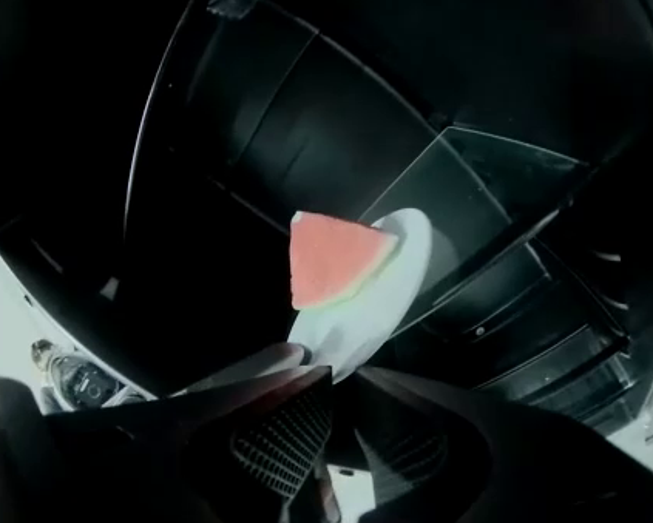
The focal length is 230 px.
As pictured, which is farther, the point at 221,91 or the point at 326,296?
the point at 221,91

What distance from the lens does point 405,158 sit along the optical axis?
305mm

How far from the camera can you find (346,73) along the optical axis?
0.824ft

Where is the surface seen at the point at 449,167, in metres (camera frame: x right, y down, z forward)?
(0.177, -0.137, 0.295)

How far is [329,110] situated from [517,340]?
1.807ft

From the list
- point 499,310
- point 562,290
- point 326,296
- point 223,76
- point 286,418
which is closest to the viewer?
point 286,418

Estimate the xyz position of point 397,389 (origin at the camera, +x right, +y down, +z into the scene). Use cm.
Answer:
(2.6, 4.8, 7.9)

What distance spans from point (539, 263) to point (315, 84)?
51.3 cm

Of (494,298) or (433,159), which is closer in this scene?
(433,159)

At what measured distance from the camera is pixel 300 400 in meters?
0.08

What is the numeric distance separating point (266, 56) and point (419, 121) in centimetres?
22.6

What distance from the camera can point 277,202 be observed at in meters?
0.38

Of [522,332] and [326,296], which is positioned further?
[522,332]

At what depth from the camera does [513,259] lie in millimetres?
367

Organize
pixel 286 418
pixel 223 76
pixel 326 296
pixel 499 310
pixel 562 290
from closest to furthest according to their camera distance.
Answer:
pixel 286 418 < pixel 326 296 < pixel 223 76 < pixel 562 290 < pixel 499 310

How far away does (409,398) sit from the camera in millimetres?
72

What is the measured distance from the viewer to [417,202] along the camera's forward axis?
0.33 metres

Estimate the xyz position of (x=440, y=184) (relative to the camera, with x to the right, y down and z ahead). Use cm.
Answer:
(16.9, -11.6, 31.2)

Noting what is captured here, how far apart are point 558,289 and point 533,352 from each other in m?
0.14

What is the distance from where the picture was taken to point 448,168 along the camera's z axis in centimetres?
29.7

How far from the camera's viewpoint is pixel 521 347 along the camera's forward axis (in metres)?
0.37

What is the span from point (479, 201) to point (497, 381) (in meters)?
0.38

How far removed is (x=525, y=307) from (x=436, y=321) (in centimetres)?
20.1
